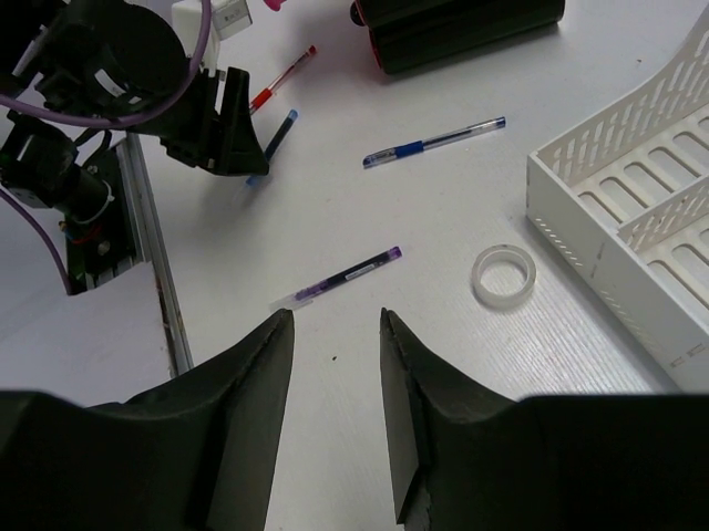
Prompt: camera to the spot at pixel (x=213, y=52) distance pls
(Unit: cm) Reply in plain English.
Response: Approximately 38.5 centimeters.

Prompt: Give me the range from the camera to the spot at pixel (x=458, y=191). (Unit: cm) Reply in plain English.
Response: About 42.3 centimeters.

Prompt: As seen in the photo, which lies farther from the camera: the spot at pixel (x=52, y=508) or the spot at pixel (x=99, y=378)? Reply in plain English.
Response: the spot at pixel (x=99, y=378)

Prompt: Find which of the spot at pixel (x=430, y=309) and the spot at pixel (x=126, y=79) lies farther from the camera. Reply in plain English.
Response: That would be the spot at pixel (x=430, y=309).

